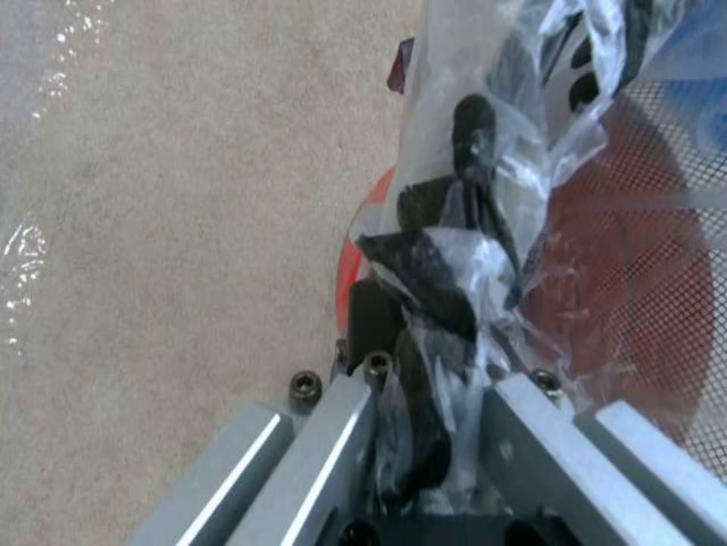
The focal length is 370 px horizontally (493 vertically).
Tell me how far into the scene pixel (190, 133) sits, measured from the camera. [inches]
16.4 in.
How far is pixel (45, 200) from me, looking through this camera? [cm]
35.2 cm.
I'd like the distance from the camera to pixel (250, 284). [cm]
41.9 cm.
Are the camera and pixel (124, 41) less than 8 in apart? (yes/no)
No.
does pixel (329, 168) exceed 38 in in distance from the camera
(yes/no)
No.
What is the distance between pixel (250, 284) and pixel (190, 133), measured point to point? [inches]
5.7 in.
